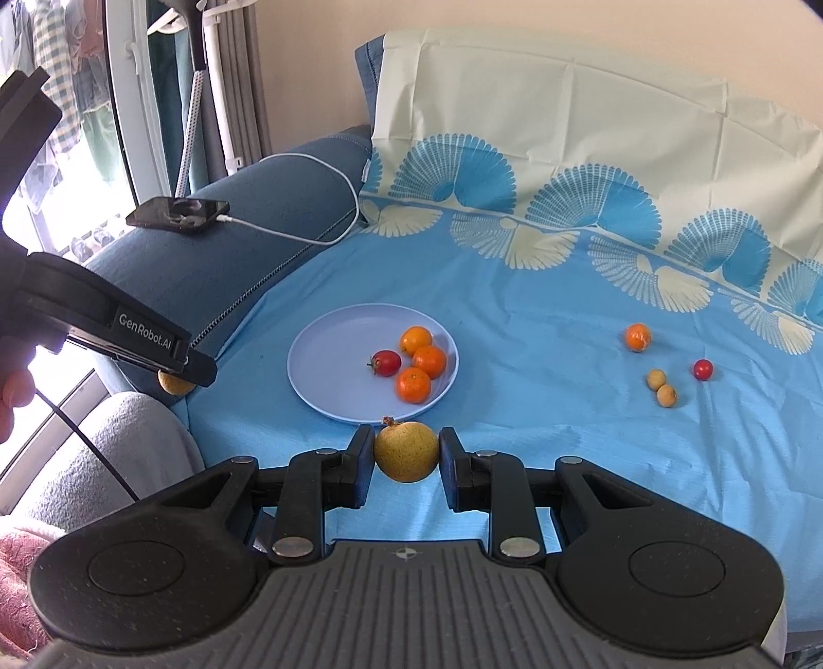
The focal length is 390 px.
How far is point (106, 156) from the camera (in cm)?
143.7
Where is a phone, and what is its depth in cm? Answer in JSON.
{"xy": [175, 214], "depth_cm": 42.9}
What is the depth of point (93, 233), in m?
1.742
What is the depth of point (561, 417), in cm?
39.3
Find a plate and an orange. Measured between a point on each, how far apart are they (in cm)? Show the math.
Plate: pixel (333, 377), depth ~ 43.5 cm
Orange: pixel (412, 384), depth ~ 40.1 cm
Gap across the image ~ 9.1 cm
Depth gap = 43.5 - 40.1 = 3.4 cm
Straight-line distance = sqrt(gap across the image**2 + depth gap**2) = sqrt(9.1**2 + 3.4**2) = 9.7 cm
